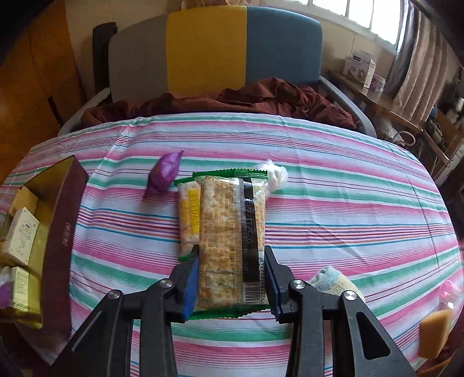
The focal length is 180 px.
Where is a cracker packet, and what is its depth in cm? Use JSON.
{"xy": [232, 203], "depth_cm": 11.7}
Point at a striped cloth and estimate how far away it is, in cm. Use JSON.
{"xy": [358, 207], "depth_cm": 22.4}
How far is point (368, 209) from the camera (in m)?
0.22
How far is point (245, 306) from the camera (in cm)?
9.4
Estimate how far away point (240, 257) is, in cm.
10.4
